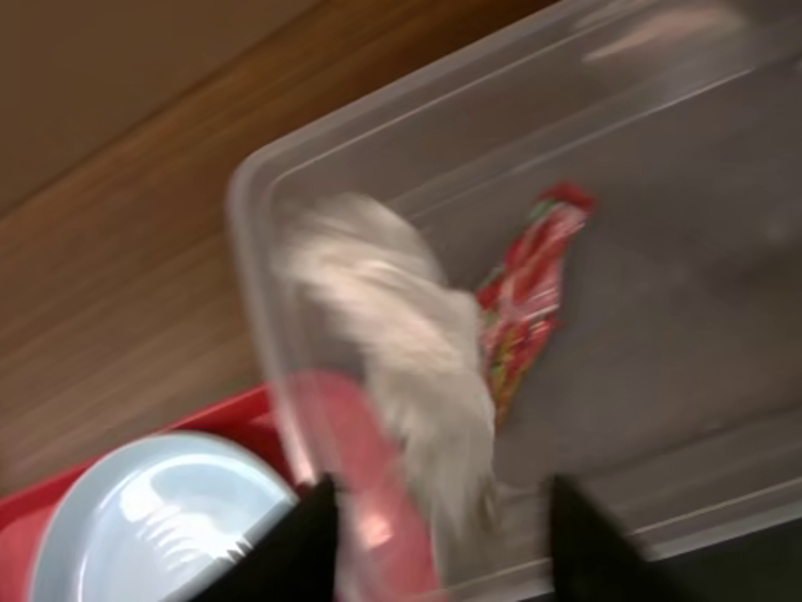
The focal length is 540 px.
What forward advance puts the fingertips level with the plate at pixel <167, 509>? 0.154 meters
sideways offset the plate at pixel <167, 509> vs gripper 0.156 meters to the left
